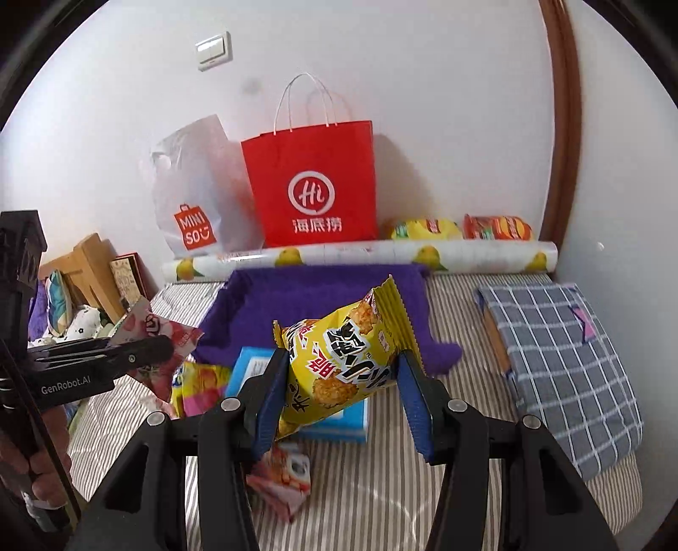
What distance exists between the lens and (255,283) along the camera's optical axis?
476 millimetres

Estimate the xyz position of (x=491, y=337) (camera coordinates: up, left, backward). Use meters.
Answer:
(-0.072, -0.219, -0.342)

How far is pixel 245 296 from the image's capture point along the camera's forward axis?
45.8cm

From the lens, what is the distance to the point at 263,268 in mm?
475

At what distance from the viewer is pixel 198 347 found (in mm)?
324

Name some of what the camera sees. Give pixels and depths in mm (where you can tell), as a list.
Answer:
- blue box [254, 369]
- yellow rice-cracker bag [343, 360]: 97 mm
- grey checked folded cloth [564, 365]
- candy packet [157, 335]: 158 mm

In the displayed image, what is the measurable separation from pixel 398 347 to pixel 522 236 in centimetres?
55.1

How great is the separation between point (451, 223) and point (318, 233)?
29.1 cm

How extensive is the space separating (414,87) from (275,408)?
1.875 ft

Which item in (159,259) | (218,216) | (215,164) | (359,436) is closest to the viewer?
(359,436)

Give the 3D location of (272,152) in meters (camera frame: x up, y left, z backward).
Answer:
(0.233, 0.124, -0.394)

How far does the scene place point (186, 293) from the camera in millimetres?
501

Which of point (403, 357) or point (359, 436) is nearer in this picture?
point (403, 357)

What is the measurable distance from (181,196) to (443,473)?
60.2 centimetres

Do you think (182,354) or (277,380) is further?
(182,354)

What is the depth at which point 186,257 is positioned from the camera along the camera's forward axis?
1.664 feet

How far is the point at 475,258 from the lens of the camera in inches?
17.14

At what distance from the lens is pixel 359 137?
373 millimetres
